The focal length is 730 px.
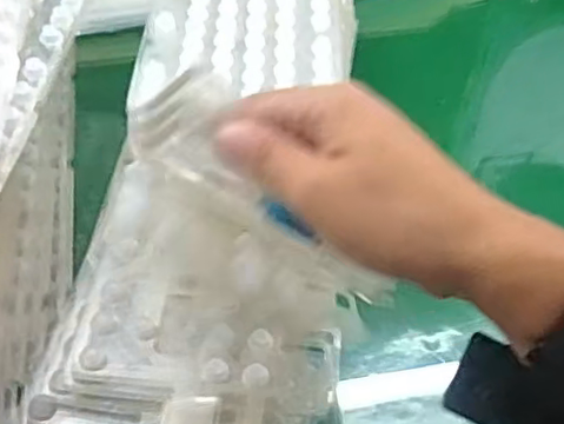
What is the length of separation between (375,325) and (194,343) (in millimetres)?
108

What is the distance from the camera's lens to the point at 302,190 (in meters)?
0.255

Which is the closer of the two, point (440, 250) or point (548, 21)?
point (440, 250)

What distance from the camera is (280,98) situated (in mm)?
280

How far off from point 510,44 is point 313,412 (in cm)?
81.3

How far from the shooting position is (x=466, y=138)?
1102mm

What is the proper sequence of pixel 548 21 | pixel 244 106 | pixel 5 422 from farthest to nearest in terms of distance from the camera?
pixel 548 21 > pixel 5 422 > pixel 244 106

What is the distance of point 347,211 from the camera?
9.77 inches

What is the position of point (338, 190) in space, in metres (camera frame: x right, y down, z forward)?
(0.019, -0.007, 0.249)

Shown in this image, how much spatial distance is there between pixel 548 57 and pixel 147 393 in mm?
854

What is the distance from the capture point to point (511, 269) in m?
0.231

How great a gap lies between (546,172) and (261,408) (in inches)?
38.46

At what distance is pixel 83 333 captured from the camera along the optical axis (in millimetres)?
350

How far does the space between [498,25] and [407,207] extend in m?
0.848

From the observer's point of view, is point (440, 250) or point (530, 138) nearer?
point (440, 250)

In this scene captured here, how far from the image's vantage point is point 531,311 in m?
0.233

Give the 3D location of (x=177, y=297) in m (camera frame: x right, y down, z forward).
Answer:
(-0.052, 0.043, 0.364)

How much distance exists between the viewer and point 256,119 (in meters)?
0.283

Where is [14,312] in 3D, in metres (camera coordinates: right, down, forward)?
(-0.133, 0.050, 0.368)

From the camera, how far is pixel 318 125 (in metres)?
0.268

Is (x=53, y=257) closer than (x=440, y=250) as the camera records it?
No

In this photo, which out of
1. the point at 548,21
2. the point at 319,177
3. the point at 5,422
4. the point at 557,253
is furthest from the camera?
the point at 548,21

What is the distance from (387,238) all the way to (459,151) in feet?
2.981
